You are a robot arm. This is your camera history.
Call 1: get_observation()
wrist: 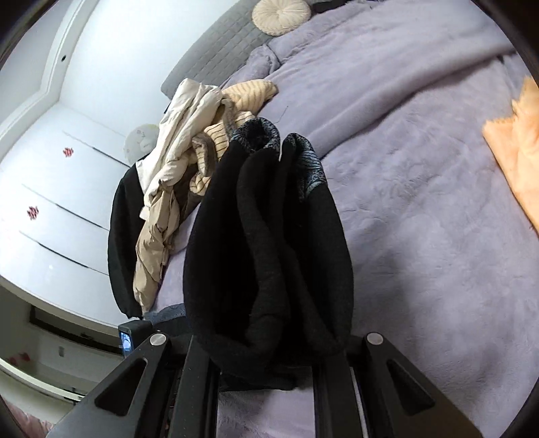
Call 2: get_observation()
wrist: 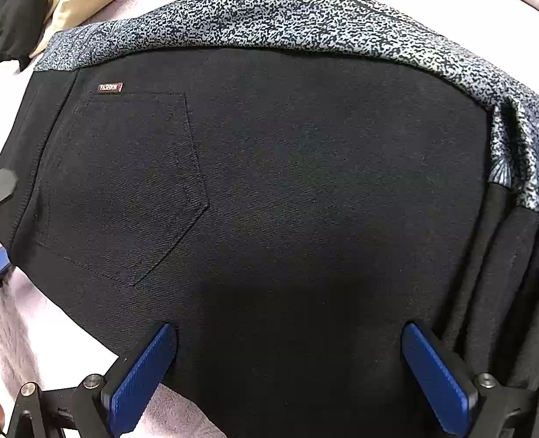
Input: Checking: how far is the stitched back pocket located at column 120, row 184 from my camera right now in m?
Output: 0.116 metres
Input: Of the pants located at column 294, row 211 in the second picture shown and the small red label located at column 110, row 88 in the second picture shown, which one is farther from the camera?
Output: the small red label
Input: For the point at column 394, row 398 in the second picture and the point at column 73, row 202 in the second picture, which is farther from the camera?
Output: the point at column 73, row 202 in the second picture
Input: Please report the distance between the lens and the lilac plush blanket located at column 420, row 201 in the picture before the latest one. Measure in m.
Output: 0.176 metres
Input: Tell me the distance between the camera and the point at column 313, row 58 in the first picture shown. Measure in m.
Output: 0.492 metres
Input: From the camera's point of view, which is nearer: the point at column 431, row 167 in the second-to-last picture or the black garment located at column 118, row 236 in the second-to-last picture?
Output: the point at column 431, row 167 in the second-to-last picture
